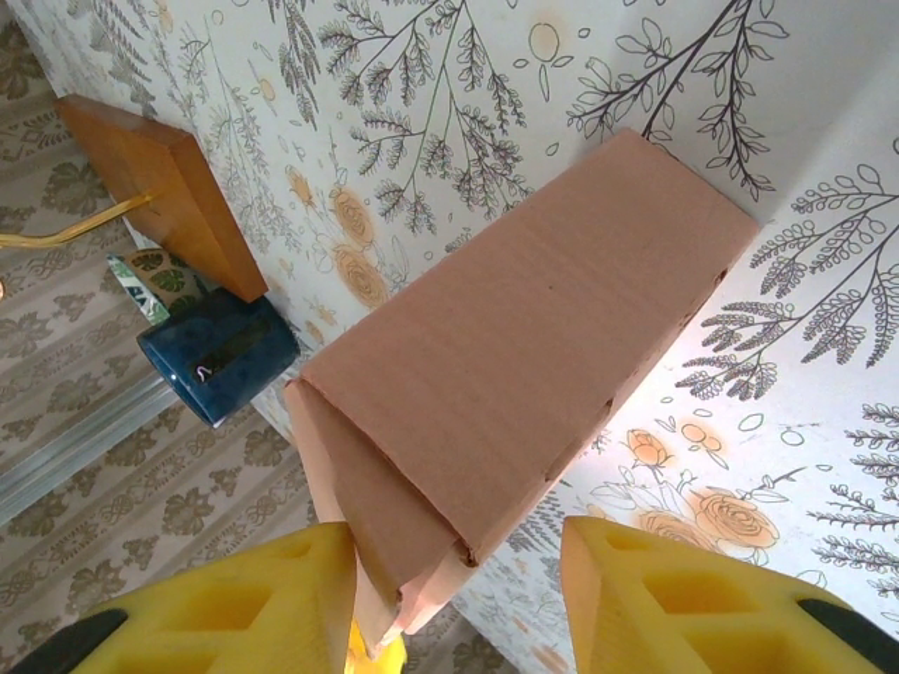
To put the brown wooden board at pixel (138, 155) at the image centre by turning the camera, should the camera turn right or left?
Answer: Left
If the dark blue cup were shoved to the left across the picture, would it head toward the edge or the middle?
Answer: The edge
